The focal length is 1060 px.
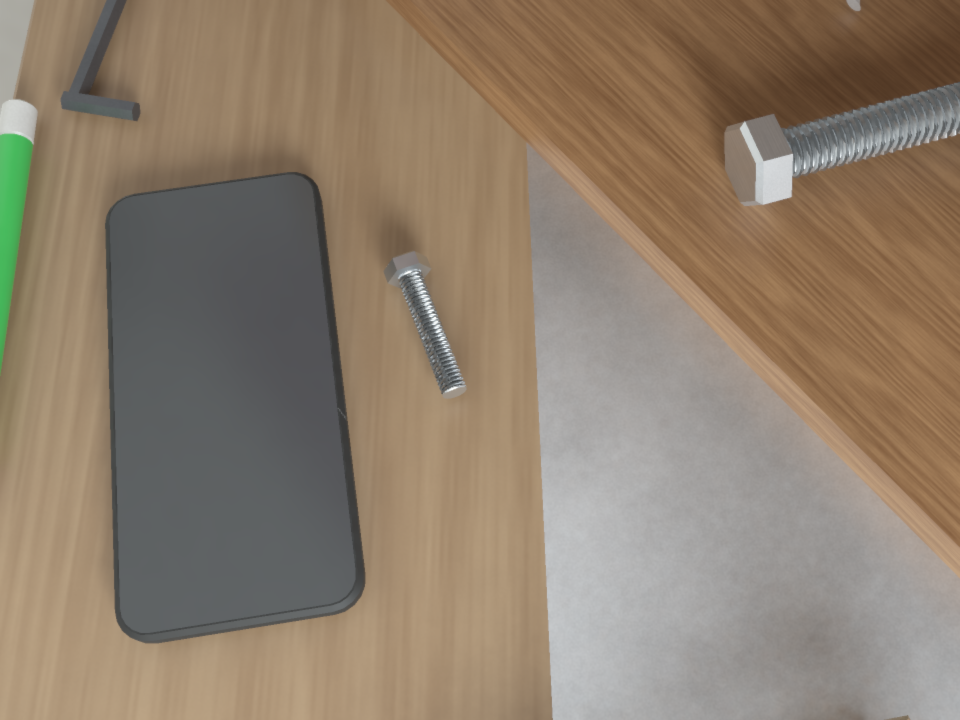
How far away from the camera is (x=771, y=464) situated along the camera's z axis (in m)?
0.31

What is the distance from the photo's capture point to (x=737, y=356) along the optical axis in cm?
32.4

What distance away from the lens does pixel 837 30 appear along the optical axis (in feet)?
1.16

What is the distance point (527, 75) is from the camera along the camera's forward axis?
0.35m

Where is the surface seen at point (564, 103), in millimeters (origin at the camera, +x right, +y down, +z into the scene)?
(27, -83, 343)

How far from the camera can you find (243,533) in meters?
0.30

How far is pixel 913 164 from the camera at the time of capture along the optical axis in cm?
33.3

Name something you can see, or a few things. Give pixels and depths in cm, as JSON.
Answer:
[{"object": "phone", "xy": [227, 412], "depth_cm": 31.1}]

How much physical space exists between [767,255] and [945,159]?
0.07 m

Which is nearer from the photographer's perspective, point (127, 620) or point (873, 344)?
point (127, 620)

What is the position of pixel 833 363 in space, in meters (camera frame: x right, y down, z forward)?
(0.103, 0.001, 0.308)

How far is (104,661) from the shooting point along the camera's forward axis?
0.958 ft

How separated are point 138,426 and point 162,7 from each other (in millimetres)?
162

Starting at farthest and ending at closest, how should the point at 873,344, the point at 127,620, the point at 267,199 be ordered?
1. the point at 267,199
2. the point at 873,344
3. the point at 127,620

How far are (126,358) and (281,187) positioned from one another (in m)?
0.07

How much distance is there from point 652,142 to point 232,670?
20.3cm

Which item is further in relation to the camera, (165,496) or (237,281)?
(237,281)

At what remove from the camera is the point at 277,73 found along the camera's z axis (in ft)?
1.20
